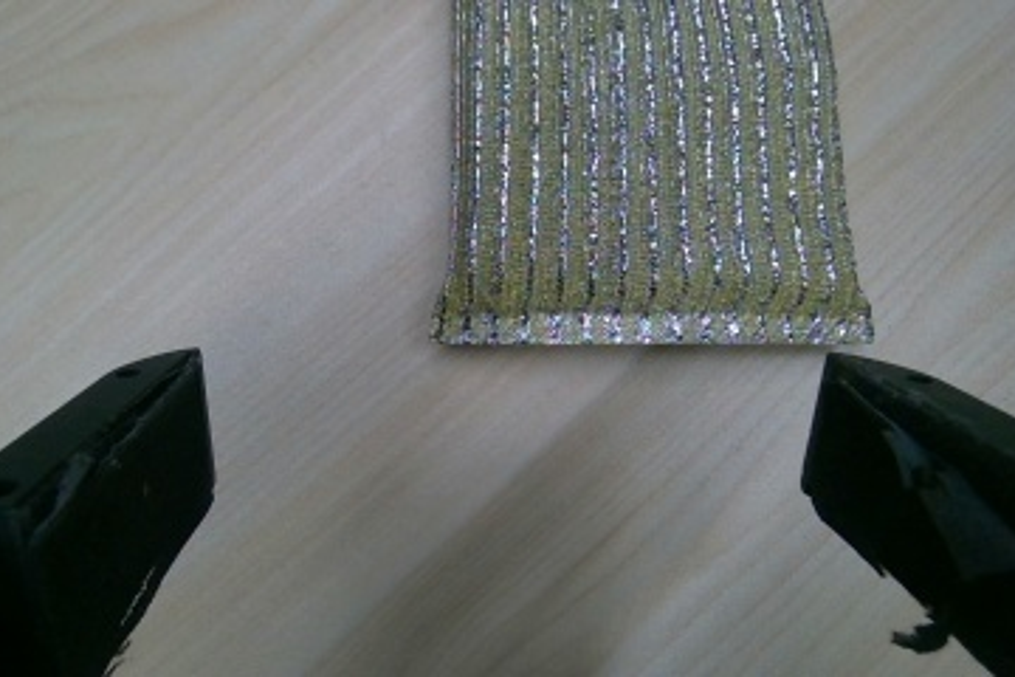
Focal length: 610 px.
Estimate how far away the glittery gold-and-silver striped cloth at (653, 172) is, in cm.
14.7
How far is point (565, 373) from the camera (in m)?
0.142
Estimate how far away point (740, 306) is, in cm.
13.7
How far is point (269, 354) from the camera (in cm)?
14.2
